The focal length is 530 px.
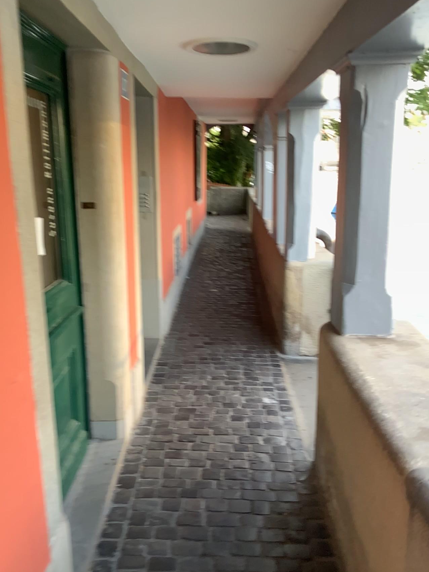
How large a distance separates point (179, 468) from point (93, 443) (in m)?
0.48

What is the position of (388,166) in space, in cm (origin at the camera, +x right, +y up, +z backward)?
(70, 48, -218)

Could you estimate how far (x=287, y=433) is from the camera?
9.83 ft

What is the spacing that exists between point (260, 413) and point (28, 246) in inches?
86.3

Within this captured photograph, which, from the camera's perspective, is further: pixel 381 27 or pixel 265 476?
pixel 265 476

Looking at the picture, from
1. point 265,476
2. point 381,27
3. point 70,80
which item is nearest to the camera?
point 381,27

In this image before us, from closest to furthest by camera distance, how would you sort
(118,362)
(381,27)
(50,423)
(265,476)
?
1. (50,423)
2. (381,27)
3. (265,476)
4. (118,362)

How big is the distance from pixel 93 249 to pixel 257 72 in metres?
1.74

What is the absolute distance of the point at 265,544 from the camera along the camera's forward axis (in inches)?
82.6

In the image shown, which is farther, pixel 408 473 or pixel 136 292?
pixel 136 292

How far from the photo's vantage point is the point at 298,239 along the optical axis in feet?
13.1

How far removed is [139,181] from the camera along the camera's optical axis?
13.3 ft

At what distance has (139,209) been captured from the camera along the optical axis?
4072mm

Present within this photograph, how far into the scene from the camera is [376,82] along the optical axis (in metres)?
2.10

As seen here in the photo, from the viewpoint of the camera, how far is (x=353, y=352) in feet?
6.89

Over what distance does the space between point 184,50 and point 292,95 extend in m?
1.18

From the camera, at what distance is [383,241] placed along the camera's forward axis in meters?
2.24

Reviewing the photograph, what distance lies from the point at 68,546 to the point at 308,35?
2.37 meters

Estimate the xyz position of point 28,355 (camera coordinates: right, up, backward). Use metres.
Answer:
(-0.49, -0.18, -1.39)

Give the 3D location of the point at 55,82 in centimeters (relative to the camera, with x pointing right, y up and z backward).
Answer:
(-67, 85, -225)

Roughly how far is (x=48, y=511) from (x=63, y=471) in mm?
804

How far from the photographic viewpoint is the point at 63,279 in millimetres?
2377
